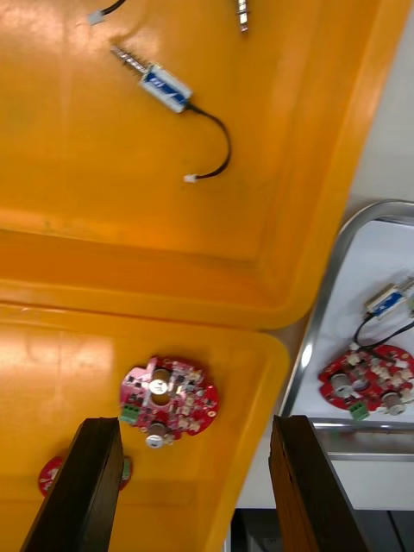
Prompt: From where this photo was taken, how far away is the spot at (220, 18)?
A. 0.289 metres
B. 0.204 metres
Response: B

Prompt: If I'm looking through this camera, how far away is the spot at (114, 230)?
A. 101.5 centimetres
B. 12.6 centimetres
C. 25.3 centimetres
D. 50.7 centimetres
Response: C

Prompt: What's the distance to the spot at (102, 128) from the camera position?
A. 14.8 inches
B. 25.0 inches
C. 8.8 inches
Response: C

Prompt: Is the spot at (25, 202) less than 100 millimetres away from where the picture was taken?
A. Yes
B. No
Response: B

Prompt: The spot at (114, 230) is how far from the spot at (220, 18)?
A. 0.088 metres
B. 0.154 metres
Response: B

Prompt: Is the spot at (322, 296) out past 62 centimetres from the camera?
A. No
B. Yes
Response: A

